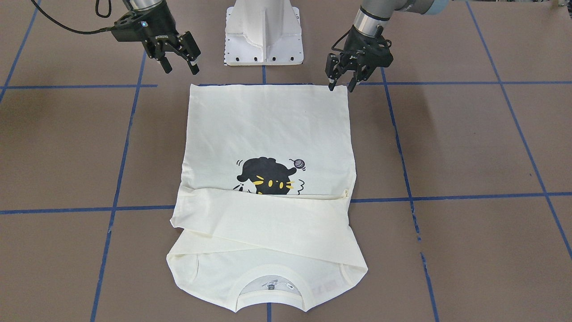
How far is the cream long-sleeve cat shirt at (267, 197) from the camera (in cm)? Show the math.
Edges: (267, 84), (267, 310)
True size ~ 65.6 cm
Apparent size = 310 - 84 = 226 px
Focal length ~ 310 px
Depth = focal length * true size / apparent size = 310 * 65.6 / 226 = 90.0 cm
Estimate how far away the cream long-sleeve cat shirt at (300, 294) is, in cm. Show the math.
Edges: (238, 312), (362, 276)
True size ~ 31.1 cm
Apparent size = sqrt((362 - 238)**2 + (312 - 276)**2) = 129 px
Depth = focal length * true size / apparent size = 310 * 31.1 / 129 = 74.7 cm
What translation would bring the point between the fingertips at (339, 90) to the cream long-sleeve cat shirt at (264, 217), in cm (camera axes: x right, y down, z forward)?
-21.0, 35.1, -6.6
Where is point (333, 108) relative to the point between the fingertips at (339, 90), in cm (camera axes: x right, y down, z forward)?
-0.4, 3.6, 9.3
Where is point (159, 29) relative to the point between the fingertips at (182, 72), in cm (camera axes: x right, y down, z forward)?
-1.3, -6.1, -11.3
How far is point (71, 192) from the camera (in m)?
0.82
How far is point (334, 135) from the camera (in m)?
0.93
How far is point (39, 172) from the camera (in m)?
0.84
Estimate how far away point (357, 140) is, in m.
0.93
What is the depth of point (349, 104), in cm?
97.7
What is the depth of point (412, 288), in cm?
75.4
